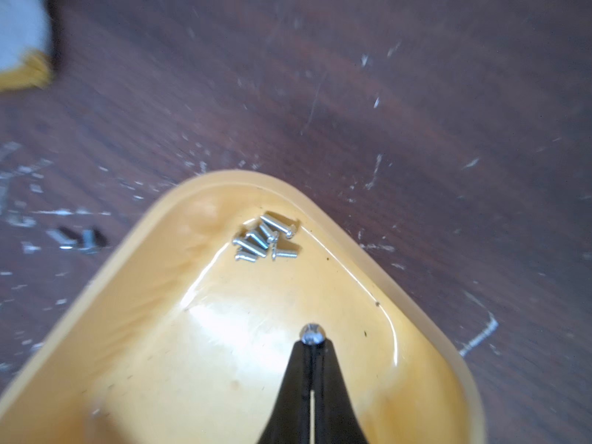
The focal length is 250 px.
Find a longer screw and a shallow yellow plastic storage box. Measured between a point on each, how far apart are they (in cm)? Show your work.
Longer screw: pixel (241, 242), depth ≈ 16.2 cm
Shallow yellow plastic storage box: pixel (160, 363), depth ≈ 17.4 cm
Difference across the image ≈ 10.0 cm
Depth difference = 17.4 - 16.2 = 1.2 cm
Distance = √(difference across the image² + depth difference²) = √(10.0² + 1.2²) = 10.1 cm
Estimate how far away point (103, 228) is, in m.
0.176
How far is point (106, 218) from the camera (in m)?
0.176
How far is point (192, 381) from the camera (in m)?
0.172
